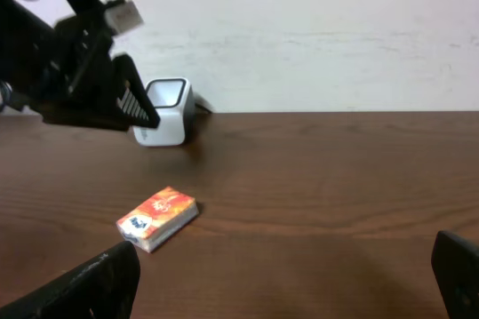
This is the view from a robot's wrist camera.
(1) Tell me the along-axis distance from the gripper's tips to the small orange box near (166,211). Measure in cm. Digits only.
Solution: 19.0
(2) Which direction, left or right, aligns the end effector with the small orange box?
Solution: left
